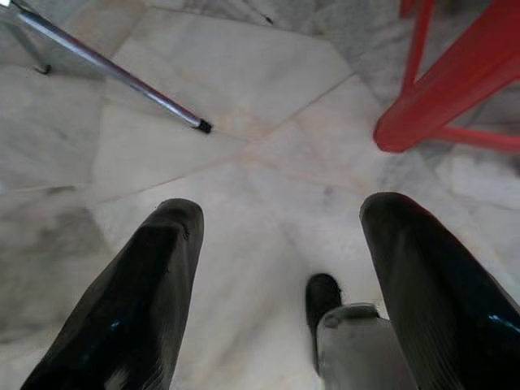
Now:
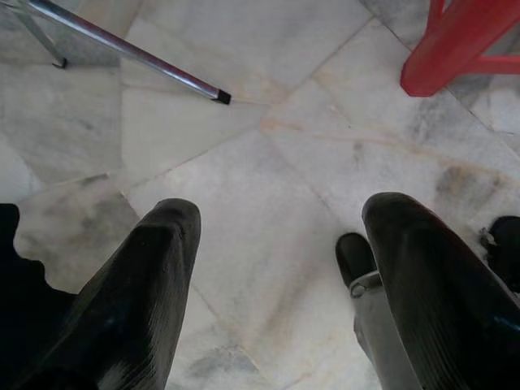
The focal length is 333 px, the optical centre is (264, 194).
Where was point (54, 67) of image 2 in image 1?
[35, 71]
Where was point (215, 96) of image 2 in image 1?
[196, 124]
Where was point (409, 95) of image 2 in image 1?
[381, 149]
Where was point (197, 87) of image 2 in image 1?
[178, 113]
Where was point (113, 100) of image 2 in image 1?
[93, 113]
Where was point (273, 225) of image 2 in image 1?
[238, 258]
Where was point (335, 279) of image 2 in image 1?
[293, 318]
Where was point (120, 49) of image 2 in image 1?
[108, 69]
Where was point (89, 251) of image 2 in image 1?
[43, 264]
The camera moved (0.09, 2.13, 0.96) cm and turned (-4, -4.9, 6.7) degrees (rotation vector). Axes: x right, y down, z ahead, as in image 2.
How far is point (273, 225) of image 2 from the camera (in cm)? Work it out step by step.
Match in image 1: (238, 258)
Lens distortion: small
Without the rotation = (238, 258) rotated by (4, 4.9, -6.7) degrees = (273, 235)
Parallax in y = 235 - 225 = 10 px
Pixels from centre = 235 - 194 = 41 px
Depth = (focal length * move down - pixels from centre * move ahead) / parallax = (333 * 2.13 - 41 * 0.96) / 10 = (709.29 - 39.36) / 10 = 669.93 / 10 = 67.0 cm
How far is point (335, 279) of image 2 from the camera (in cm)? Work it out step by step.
Match in image 1: (293, 318)
Lens distortion: small
Without the rotation = (293, 318) rotated by (4, 4.9, -6.7) degrees = (334, 288)
Parallax in y = 288 - 279 = 9 px, too small to triangulate
Estimated depth: about 64.5 cm
